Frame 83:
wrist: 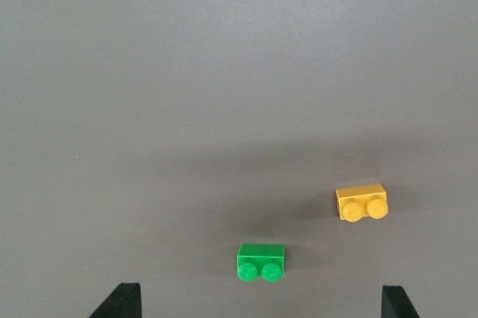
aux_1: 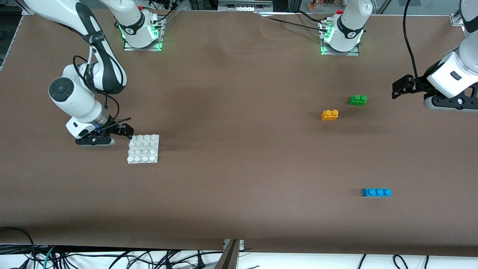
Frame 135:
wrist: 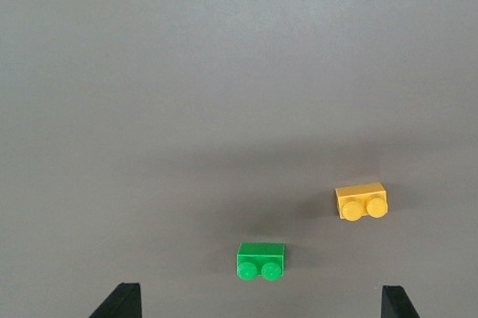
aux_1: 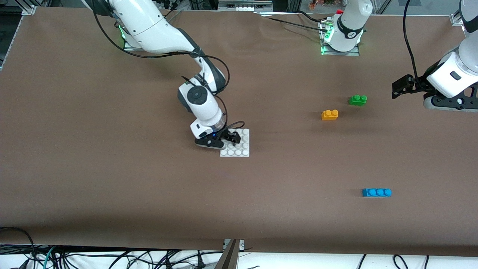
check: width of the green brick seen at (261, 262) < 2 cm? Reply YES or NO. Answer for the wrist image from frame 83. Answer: NO
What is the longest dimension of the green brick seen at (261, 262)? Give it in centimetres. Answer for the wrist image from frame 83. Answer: 6.5 cm
